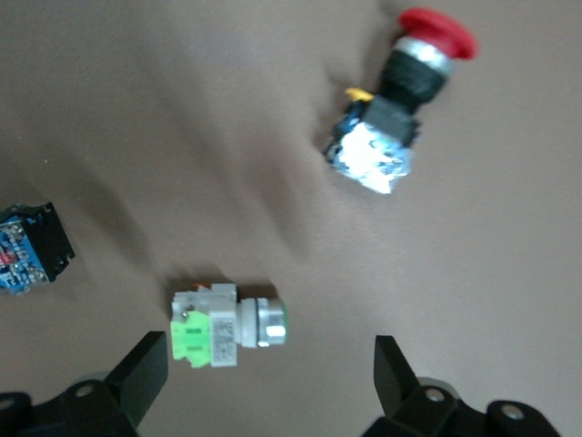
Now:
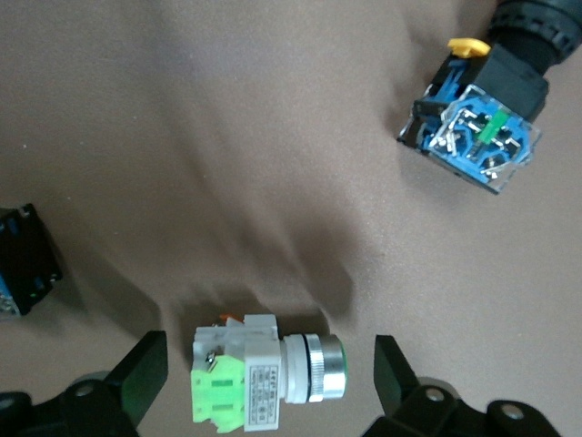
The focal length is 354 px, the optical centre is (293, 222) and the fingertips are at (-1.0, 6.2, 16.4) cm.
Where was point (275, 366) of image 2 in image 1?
[231, 319]
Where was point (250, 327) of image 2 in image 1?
[215, 292]
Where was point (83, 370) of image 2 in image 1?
[91, 324]
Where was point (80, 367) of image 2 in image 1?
[89, 322]
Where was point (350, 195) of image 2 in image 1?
[289, 193]
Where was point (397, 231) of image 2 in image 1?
[326, 220]
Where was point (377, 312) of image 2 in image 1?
[315, 282]
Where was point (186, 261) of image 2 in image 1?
[167, 244]
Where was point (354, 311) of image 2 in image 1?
[296, 281]
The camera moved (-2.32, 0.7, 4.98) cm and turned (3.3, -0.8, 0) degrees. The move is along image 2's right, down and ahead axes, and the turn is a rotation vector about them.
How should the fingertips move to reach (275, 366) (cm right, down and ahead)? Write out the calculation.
Match in image 1: (231, 319)
Lens distortion: small
Without the rotation = (231, 319) rotated by (-3.3, 0.8, 0) degrees = (235, 341)
Parallax in x = 235 - 275 = -40 px
Pixels from centre = 235 - 293 = -58 px
Depth = (focal length * move right - pixels from centre * move ahead) / parallax = (354 * (-2.32) - (-58) * 4.98) / (-40) = (-821.28 - (-288.84)) / (-40) = -532.44 / (-40) = 13.3 cm
Right of the camera = (x - centre x) * depth / focal length = (275 - 293) * 13.3 / 354 = -0.7 cm
Down from the camera = (y - centre y) * depth / focal length = (366 - 222) * 13.3 / 354 = 5.4 cm
From the fingertips = (right, down, depth) - fingertips = (-0.7, 5.4, 13.3) - (-1.0, 6.2, 16.4) = (0.3, -0.8, -3.1) cm
If I closed now, would that point be between the fingertips? maybe
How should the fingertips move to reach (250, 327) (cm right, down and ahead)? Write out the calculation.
Match in image 1: (215, 292)
Lens distortion: small
Without the rotation = (215, 292) rotated by (-3.3, 0.8, 0) degrees = (219, 313)
Parallax in x = 219 - 250 = -31 px
Pixels from centre = 219 - 293 = -74 px
Depth = (focal length * move right - pixels from centre * move ahead) / parallax = (354 * (-2.32) - (-74) * 4.98) / (-31) = (-821.28 - (-368.52)) / (-31) = -452.76 / (-31) = 14.6 cm
Right of the camera = (x - centre x) * depth / focal length = (250 - 293) * 14.6 / 354 = -1.8 cm
Down from the camera = (y - centre y) * depth / focal length = (327 - 222) * 14.6 / 354 = 4.3 cm
From the fingertips = (right, down, depth) - fingertips = (-1.8, 4.3, 14.6) - (-1.0, 6.2, 16.4) = (-0.8, -1.9, -1.8) cm
If I closed now, would that point be between the fingertips? no
